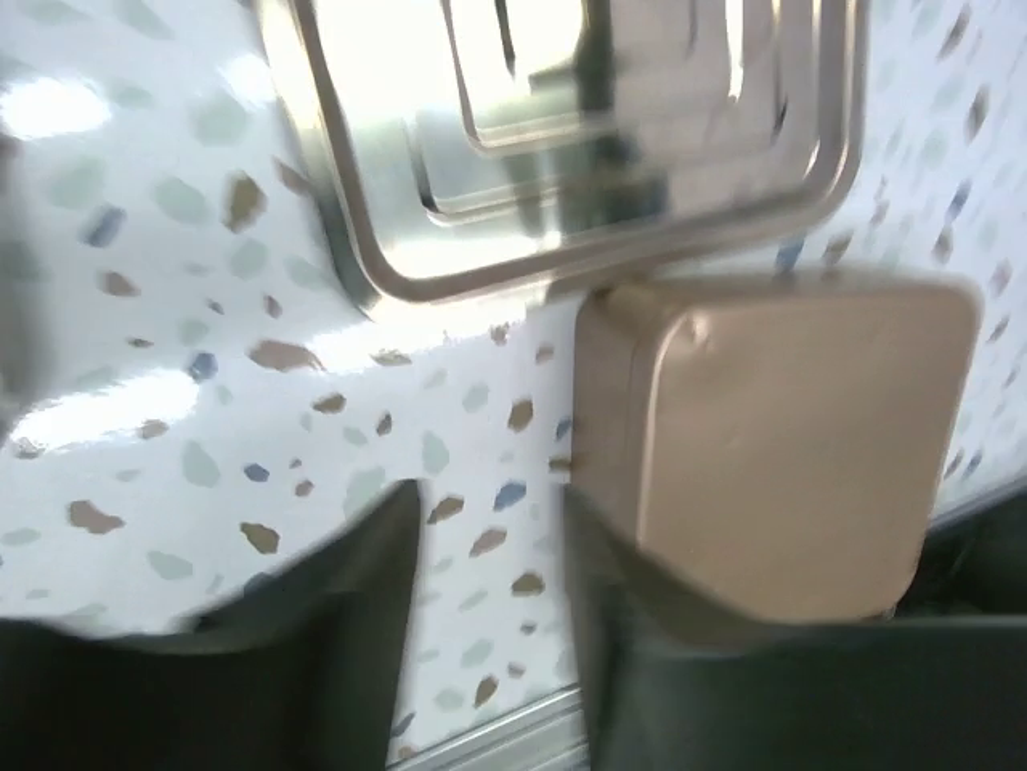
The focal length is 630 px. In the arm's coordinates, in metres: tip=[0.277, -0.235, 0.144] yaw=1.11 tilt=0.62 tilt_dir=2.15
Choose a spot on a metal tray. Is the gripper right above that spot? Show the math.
Metal tray: at (501, 148)
Spot straight below the gripper: (395, 357)
Error right in the image ≈ 0.047 m
Error up in the image ≈ 0.083 m
Image right, in the arm's axes = (cos(yaw), sin(yaw)) = (cos(1.11), sin(1.11)) = (0.445, 0.896)
Image up, in the arm's axes = (-sin(yaw), cos(yaw)) = (-0.896, 0.445)
Move = error right × image right + error up × image up = 0.047 × (0.445, 0.896) + 0.083 × (-0.896, 0.445) = (-0.053, 0.079) m
New position = tip + move = (0.277, -0.235) + (-0.053, 0.079) = (0.224, -0.156) m
Distance to move = √((-0.053)² + 0.079²) = 0.095 m
Lined up (within 0.02 m)? 0.095 ≥ 0.02, so no
